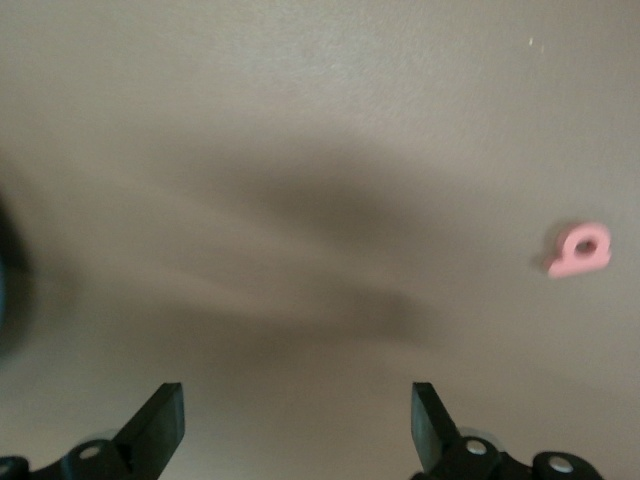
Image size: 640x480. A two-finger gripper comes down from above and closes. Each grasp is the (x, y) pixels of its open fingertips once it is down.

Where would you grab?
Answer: [[554, 198], [599, 293]]

